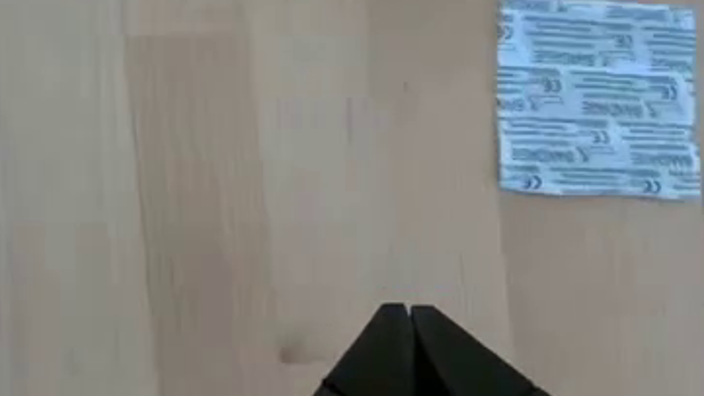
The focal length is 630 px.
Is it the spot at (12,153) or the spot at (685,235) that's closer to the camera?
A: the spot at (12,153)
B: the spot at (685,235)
A: the spot at (12,153)
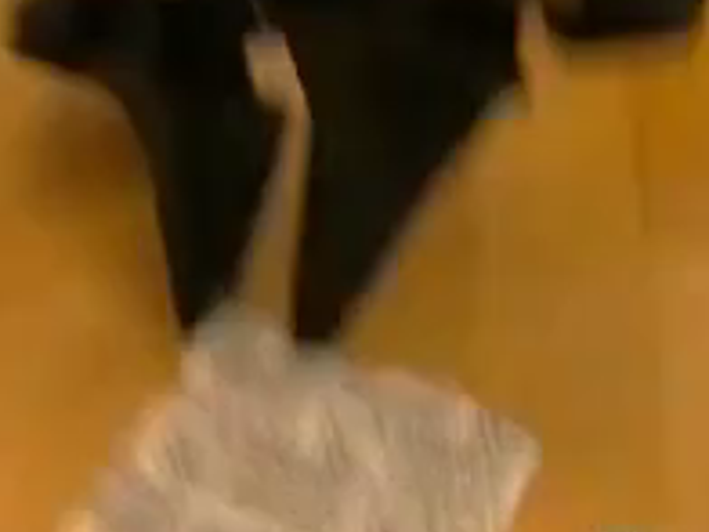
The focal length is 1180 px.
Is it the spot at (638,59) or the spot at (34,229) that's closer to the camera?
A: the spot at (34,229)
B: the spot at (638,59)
A: the spot at (34,229)
